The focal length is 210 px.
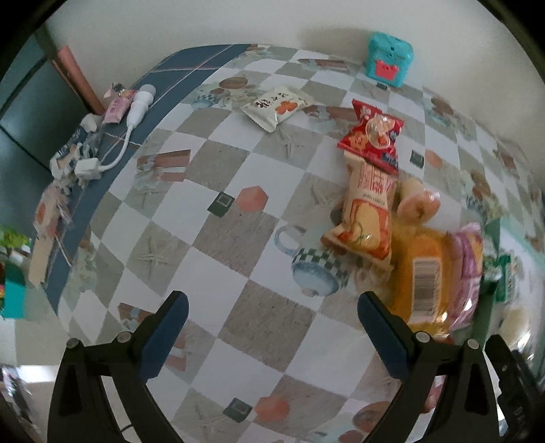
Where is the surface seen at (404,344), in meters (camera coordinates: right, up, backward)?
(0.052, -0.043, -0.061)

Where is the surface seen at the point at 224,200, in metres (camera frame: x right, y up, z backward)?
(-0.048, 0.034, -0.206)

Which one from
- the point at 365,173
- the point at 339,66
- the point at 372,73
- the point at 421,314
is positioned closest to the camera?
the point at 421,314

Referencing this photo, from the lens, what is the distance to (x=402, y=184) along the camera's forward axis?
0.177 meters

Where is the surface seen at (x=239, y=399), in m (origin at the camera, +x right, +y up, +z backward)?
(-0.029, -0.148, -0.142)

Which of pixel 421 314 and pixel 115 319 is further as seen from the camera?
pixel 115 319

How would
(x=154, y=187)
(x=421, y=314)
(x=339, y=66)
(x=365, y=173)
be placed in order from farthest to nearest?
1. (x=339, y=66)
2. (x=154, y=187)
3. (x=365, y=173)
4. (x=421, y=314)

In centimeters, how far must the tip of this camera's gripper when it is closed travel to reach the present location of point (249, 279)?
5.2

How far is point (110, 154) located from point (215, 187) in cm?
23.7

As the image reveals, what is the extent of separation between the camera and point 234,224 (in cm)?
19.7

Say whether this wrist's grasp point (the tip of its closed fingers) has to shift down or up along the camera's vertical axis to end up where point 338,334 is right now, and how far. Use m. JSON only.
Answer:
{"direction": "down", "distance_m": 0.050}

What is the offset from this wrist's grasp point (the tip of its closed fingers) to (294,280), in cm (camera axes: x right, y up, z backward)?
(2.0, -0.5, -4.5)

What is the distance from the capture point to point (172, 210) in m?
0.209

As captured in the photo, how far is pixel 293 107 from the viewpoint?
0.223 metres

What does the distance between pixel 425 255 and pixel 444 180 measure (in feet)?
0.477

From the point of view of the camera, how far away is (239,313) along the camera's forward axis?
170mm

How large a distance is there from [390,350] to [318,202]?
15.1 cm

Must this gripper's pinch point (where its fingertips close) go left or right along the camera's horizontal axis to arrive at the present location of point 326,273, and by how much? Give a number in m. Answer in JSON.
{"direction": "right", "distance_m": 0.048}

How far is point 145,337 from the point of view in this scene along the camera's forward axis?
2.51 inches

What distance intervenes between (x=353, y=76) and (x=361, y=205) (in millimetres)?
292

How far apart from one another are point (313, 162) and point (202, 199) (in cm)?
12.5

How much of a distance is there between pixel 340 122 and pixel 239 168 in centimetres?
14.3

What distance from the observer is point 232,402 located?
0.462 ft

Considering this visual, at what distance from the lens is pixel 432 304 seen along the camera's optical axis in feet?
0.370

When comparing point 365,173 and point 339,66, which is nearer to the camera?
point 365,173

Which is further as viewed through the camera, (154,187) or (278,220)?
(154,187)

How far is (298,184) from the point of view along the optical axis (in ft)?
0.672
